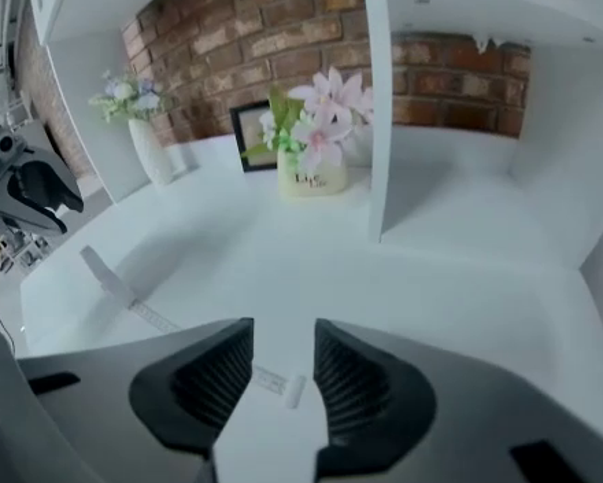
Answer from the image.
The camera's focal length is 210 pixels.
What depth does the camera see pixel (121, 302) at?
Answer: 201 millimeters
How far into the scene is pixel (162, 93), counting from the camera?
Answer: 381 millimeters
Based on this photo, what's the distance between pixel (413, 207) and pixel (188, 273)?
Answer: 305 millimeters
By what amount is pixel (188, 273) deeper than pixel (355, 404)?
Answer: 171 millimeters
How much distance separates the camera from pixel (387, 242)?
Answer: 234 millimeters
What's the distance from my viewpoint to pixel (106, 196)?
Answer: 798 millimeters
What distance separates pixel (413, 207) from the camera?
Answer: 259 millimeters
